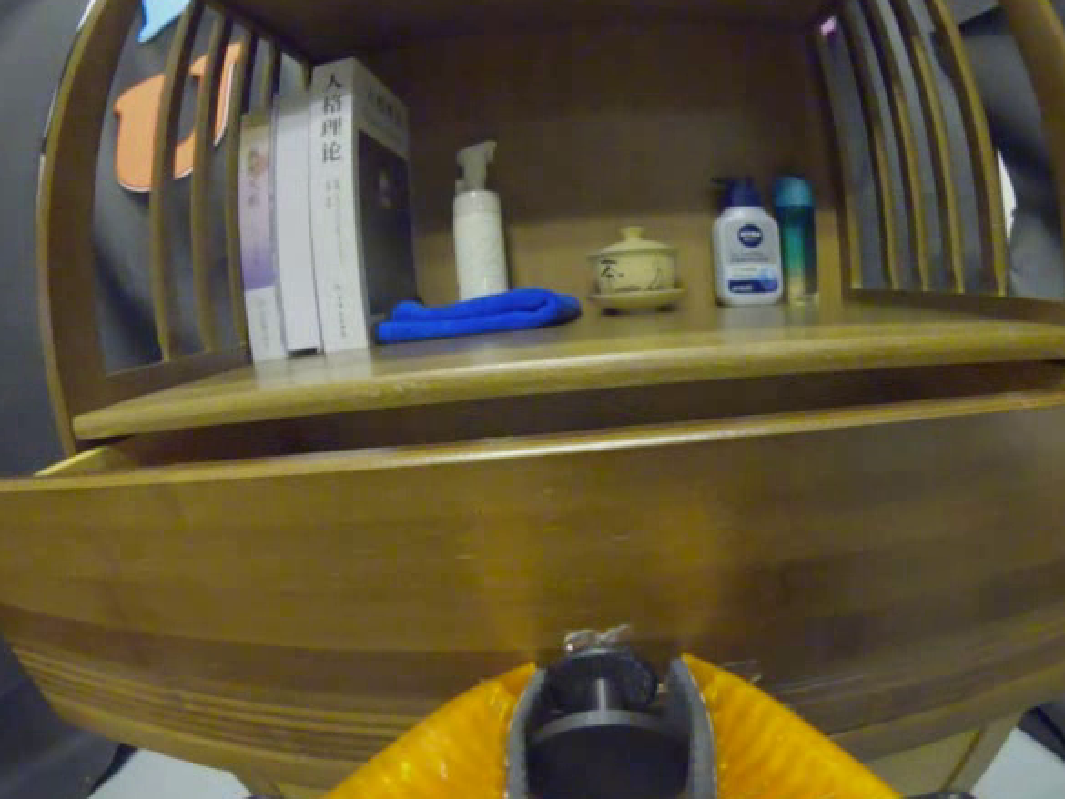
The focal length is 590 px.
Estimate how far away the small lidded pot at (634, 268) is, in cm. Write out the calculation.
Physical span ≈ 7.4 cm
Opposite edges: (590, 272), (679, 266)
Span in the image = √((679 − 590)² + (272 − 266)²) = 89 px
Depth = focal length × physical span / span in the image = 590 × 7.4 / 89 = 49.1 cm
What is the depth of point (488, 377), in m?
0.21
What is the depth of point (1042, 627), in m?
0.15
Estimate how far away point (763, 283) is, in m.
0.50
